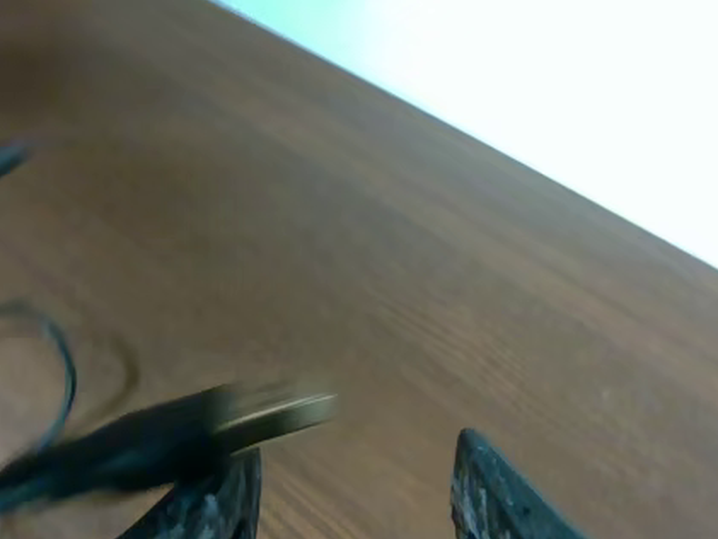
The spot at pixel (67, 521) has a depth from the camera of 30.5 centimeters.
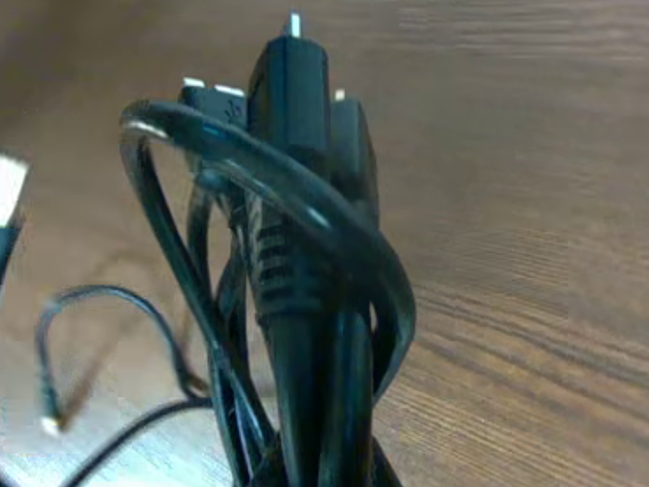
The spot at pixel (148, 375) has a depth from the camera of 36.1 centimeters.
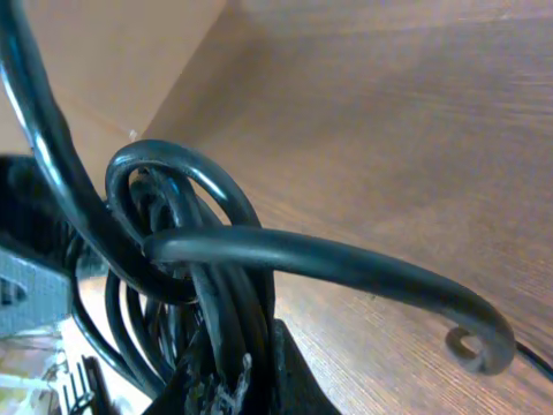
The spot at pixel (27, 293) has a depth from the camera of 10.8 centimeters.
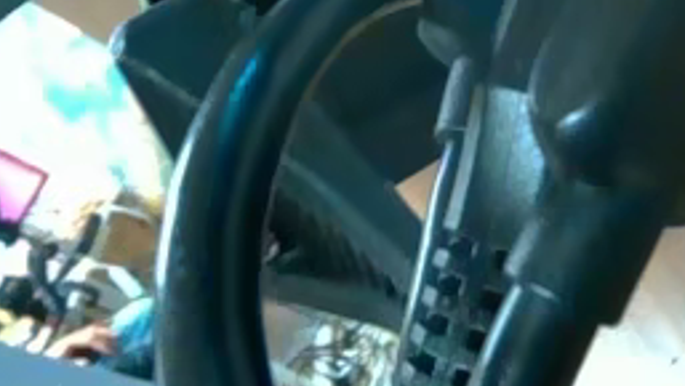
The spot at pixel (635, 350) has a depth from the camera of 48.3 centimeters.
